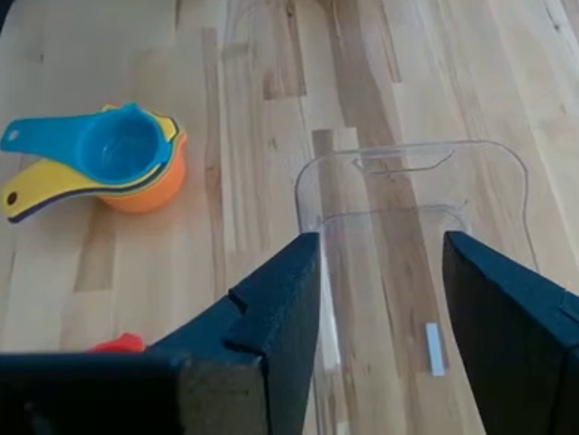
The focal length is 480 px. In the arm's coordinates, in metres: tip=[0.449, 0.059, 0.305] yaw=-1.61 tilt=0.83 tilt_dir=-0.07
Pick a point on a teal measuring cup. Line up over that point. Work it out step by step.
Teal measuring cup: at (110, 144)
Spot straight below the gripper: (341, 368)
Offset right in the image ≈ -0.194 m
Offset up in the image ≈ 0.166 m
Image right, in the arm's axes = (cos(yaw), sin(yaw)) = (cos(-1.61), sin(-1.61)) = (-0.039, -0.999)
Image up, in the arm's axes = (-sin(yaw), cos(yaw)) = (0.999, -0.039)
Move = offset right · image right + offset up · image up = -0.194 · (-0.039, -0.999) + 0.166 · (0.999, -0.039) = (0.173, 0.187) m
Target = tip + move = (0.449, 0.059) + (0.173, 0.187) = (0.622, 0.246) m
Distance to move = √(0.173² + 0.187²) = 0.255 m
Already lined up (within 0.02 m)? 0.255 ≥ 0.02, so no
